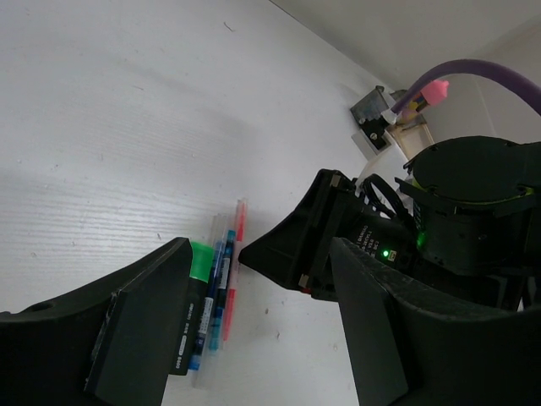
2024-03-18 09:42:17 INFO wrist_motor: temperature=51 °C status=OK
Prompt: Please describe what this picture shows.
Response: A robot's black gripper is seen over a pale tabletop on which several pens and a marker lie side by side, with another black robotic device and a purple cable to the right.

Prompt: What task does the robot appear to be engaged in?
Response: It appears to be reaching towards a group of pens and markers on a table.

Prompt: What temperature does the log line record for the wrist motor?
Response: 51 °C

Prompt: Where along the depth axis is the green-and-black highlighter near [196, 292], counting from the camera? Tell me briefly.
Response: The green-and-black highlighter near [196, 292] sits 0.265 m from the camera.

Prompt: Which one's further back, point [258, 372] or point [367, 143]? Use a full sentence.
Response: As for point [258, 372] and point [367, 143], the farther away is point [367, 143].

Prompt: Work out how far point [489, 303] is from the green-and-black highlighter near [196, 292]. Use a full sentence.
Response: Between point [489, 303] and the green-and-black highlighter near [196, 292], the distance is 0.201 m.

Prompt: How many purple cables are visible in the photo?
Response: One purple cable

